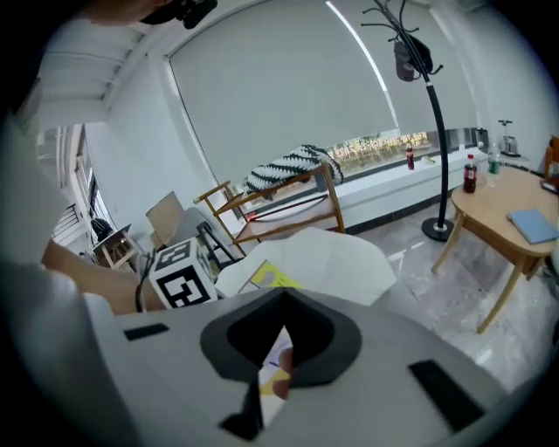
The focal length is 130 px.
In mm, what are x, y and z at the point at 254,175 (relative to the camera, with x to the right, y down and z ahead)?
(-140, -241, 602)

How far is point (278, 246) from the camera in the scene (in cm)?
64.5

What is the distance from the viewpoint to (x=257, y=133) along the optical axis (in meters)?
0.976

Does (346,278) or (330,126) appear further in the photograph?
(330,126)

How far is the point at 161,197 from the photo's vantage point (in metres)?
1.079

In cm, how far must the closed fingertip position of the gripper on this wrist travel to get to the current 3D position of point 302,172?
49.4

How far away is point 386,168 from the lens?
103.4 cm

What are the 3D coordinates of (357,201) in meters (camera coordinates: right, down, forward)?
(0.563, -0.193, 0.934)

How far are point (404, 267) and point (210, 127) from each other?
186.9cm

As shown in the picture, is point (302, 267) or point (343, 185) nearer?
point (302, 267)

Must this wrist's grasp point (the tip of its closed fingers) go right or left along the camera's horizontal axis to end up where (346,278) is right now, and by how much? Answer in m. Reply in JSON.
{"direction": "right", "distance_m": 0.220}

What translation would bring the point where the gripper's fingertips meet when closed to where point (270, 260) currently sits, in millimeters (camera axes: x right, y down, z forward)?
(-59, 112, 520)

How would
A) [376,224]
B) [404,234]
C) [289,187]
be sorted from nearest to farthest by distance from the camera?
1. [404,234]
2. [376,224]
3. [289,187]

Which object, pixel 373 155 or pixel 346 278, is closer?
pixel 346 278

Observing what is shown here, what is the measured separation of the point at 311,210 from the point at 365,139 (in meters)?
0.951

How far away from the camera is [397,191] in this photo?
85.8 cm

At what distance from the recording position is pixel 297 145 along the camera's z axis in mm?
1002

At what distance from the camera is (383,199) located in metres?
0.905

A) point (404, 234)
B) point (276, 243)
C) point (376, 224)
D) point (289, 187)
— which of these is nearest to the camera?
point (276, 243)

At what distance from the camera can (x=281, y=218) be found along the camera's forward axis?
0.849m

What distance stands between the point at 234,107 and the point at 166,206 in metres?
1.118

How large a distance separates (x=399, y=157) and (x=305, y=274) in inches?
58.22

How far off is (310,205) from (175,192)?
1.232m

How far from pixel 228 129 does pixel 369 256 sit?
1352mm

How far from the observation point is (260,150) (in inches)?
41.03

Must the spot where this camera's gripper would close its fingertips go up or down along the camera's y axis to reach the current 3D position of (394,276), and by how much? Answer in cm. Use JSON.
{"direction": "down", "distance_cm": 10.1}

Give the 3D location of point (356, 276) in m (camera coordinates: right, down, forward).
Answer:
(0.239, 0.164, 0.391)
